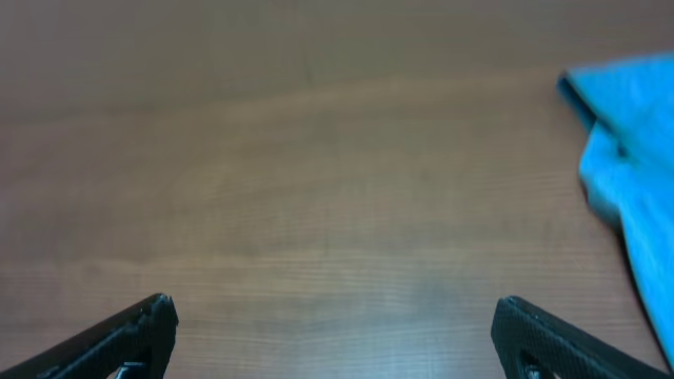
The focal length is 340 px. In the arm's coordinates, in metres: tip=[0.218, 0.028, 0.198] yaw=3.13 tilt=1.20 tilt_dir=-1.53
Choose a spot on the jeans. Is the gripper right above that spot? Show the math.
Jeans: pixel (632, 158)
Spot straight below the gripper: below the image
Error right in the image ≈ 0.303 m
Error up in the image ≈ 0.245 m
Image right, in the arm's axes = (cos(yaw), sin(yaw)) = (cos(3.13), sin(3.13)) = (-1.000, 0.012)
Image up, in the arm's axes = (-sin(yaw), cos(yaw)) = (-0.012, -1.000)
Move = error right × image right + error up × image up = 0.303 × (-1.000, 0.012) + 0.245 × (-0.012, -1.000) = (-0.306, -0.241) m
New position = tip + move = (0.218, 0.028) + (-0.306, -0.241) = (-0.088, -0.213) m
Distance to move = √((-0.306)² + (-0.241)²) = 0.390 m
Lined up (within 0.02 m)? 0.390 ≥ 0.02, so no
